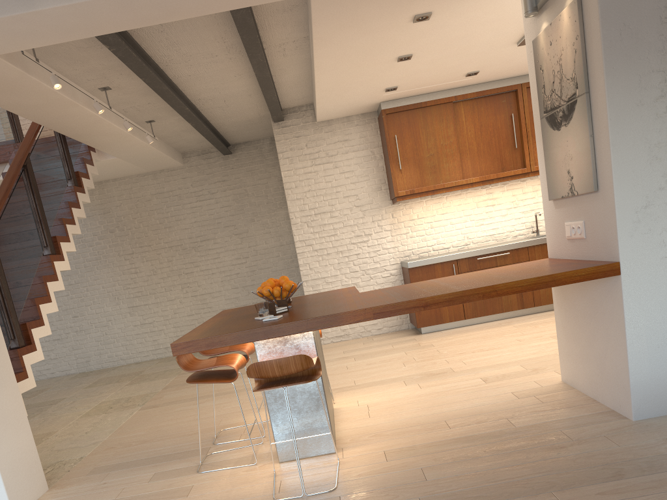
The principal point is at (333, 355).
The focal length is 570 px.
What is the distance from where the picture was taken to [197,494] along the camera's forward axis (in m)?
3.36

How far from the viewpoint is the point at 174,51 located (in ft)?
15.2

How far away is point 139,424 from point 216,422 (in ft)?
2.92

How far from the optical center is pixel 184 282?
29.6 feet

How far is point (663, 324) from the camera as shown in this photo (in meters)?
3.16

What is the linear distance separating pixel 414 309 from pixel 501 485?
1.02m

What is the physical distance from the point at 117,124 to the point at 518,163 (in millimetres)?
4609

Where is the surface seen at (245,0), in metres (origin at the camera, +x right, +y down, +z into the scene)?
(-0.51, -2.06, 3.29)

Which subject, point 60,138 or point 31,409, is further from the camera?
point 31,409

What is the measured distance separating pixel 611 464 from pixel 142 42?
436 centimetres

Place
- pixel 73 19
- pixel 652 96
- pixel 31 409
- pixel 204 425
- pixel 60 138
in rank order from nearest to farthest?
1. pixel 652 96
2. pixel 73 19
3. pixel 204 425
4. pixel 60 138
5. pixel 31 409

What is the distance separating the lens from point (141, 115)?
6263 millimetres

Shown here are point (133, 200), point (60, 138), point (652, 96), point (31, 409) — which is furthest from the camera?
point (133, 200)

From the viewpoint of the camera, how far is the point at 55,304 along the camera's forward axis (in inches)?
214

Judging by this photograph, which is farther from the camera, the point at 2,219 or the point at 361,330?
the point at 361,330

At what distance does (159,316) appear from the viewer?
29.9ft

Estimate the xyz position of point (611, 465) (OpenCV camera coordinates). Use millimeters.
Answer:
(1356, 537, 2773)

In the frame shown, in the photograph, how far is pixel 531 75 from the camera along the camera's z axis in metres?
3.78

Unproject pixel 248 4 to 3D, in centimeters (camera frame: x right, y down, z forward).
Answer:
(-50, -207, 335)

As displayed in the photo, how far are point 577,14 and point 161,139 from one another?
5865 millimetres

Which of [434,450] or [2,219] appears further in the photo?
[2,219]

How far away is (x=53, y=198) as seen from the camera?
5896mm

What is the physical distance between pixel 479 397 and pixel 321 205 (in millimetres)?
4050
